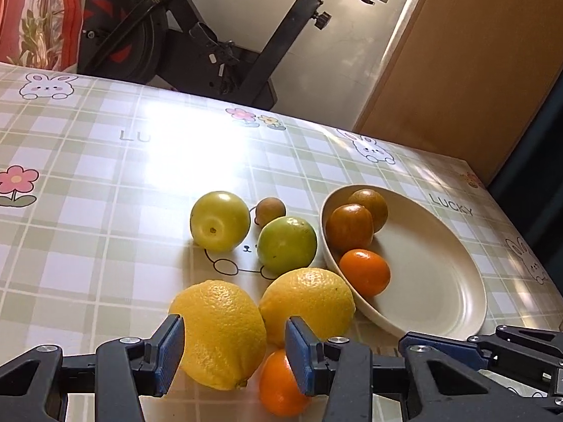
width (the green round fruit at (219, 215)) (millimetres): 44
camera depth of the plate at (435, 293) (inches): 12.8
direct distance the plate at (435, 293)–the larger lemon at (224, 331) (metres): 0.242
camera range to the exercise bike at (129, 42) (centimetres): 105.8
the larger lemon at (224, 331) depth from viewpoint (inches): 7.3
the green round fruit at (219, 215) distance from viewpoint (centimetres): 26.5
